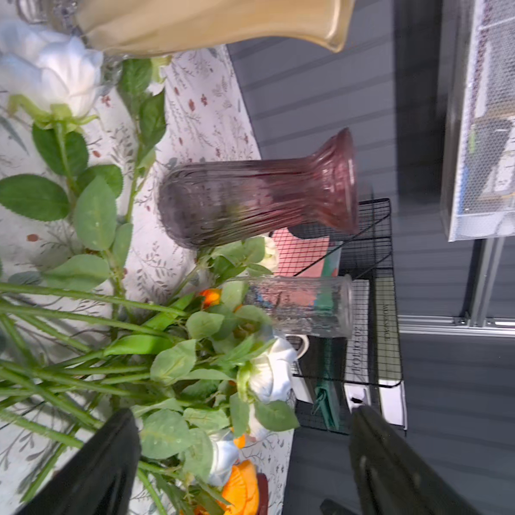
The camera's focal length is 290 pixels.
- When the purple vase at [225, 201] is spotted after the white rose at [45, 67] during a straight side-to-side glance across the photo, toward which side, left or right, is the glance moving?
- Right
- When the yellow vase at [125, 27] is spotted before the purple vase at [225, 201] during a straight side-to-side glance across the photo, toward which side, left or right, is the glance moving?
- Right
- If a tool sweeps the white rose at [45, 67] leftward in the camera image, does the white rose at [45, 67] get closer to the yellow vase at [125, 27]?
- No
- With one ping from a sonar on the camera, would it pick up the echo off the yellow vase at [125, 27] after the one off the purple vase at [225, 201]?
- No
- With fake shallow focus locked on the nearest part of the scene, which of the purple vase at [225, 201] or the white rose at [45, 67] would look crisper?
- The white rose
